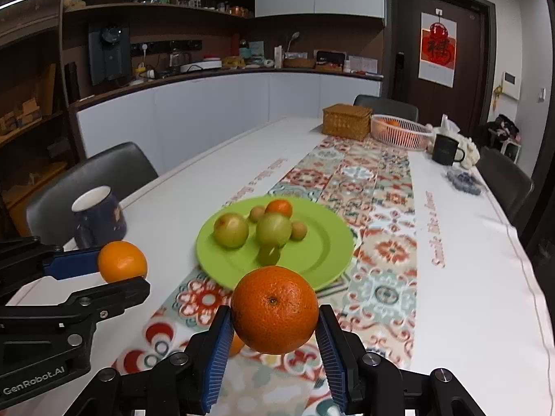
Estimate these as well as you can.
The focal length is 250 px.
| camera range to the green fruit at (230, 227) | 32.6 cm |
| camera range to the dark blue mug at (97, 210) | 31.9 cm |
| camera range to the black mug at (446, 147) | 64.9 cm |
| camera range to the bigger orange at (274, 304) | 10.2 cm |
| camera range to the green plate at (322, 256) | 33.8 cm |
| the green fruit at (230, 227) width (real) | 4.7 cm |
